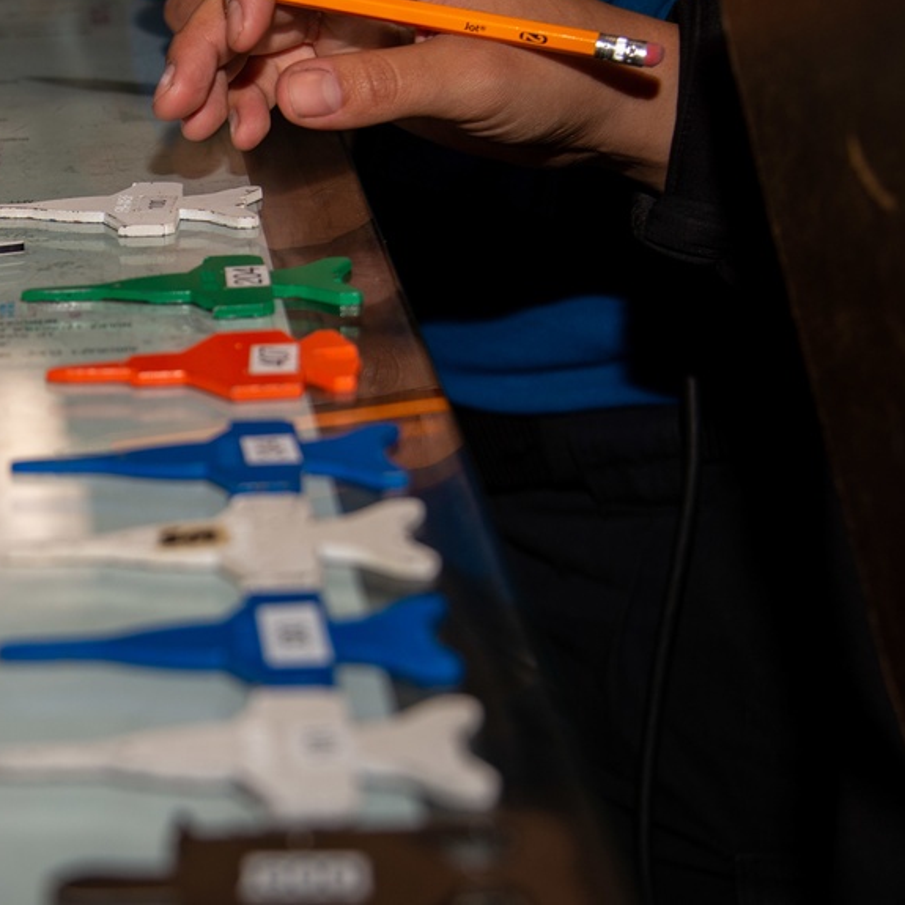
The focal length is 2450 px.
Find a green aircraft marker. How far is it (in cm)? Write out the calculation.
Pixel: (224, 287)
Opposite edges: (22, 293), (359, 290)
Span in pixels = √((359 − 22)² + (293 − 290)²) = 337 px
True span ≈ 9.3 cm
Depth = focal length × true span / span in pixels = 2450 × 9.3 / 337 = 67.6 cm
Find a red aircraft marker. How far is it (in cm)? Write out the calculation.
Pixel: (238, 367)
Opposite edges: (46, 376), (358, 361)
Span in pixels = √((358 − 46)² + (376 − 361)²) = 312 px
True span ≈ 8.0 cm
Depth = focal length × true span / span in pixels = 2450 × 8.0 / 312 = 62.8 cm
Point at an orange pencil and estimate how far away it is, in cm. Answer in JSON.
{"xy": [370, 7], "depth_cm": 71.4}
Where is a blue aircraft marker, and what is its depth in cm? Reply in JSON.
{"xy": [273, 642], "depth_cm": 52.6}
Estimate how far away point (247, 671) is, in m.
0.52
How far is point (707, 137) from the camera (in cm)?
72.8
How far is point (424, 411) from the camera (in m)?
0.62
